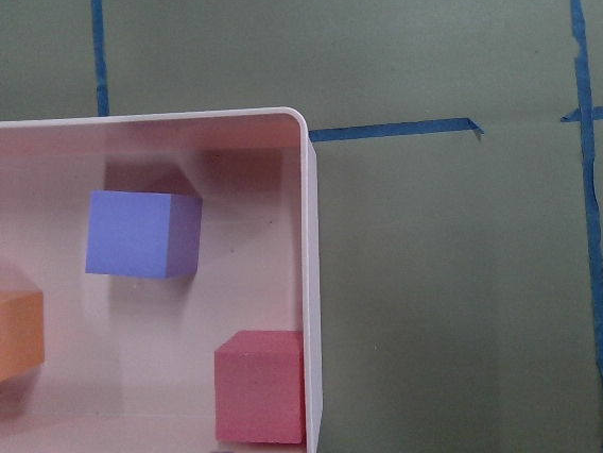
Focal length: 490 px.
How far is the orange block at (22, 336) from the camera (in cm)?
39.4
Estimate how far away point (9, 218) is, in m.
0.429
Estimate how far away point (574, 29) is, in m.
0.389
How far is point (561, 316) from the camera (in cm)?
38.4
